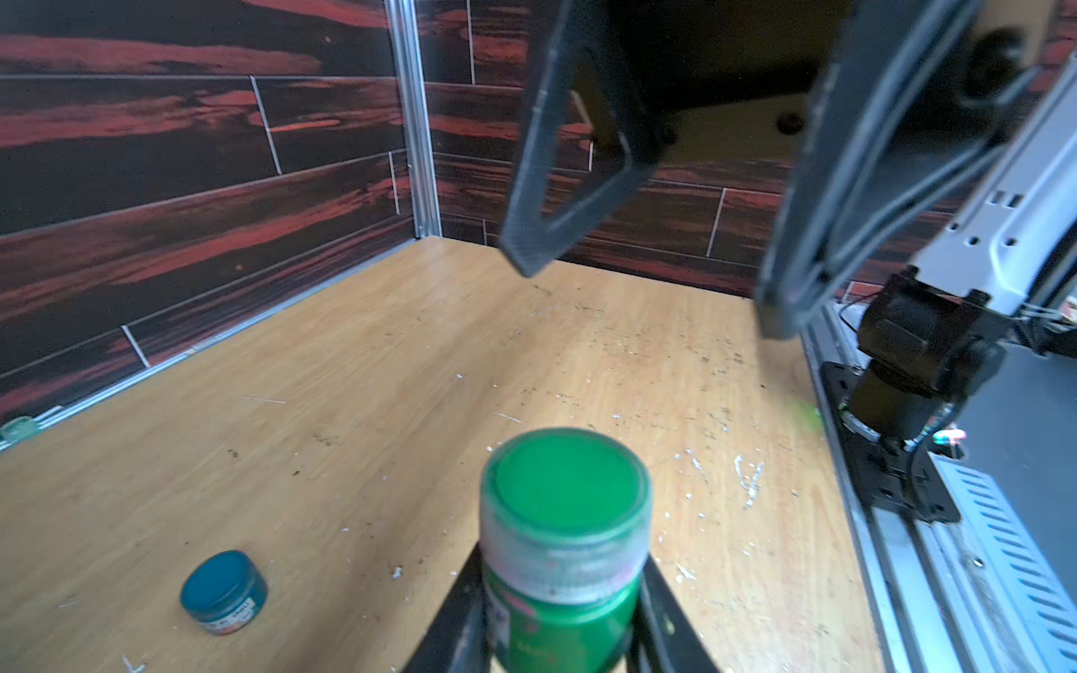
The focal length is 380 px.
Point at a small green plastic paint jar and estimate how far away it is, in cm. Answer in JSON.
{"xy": [566, 496], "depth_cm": 6.6}
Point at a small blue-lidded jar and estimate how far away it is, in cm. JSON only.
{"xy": [222, 597], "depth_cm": 21.5}
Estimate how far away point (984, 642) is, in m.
0.243
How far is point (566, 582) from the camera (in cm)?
6.0
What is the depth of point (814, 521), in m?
0.309
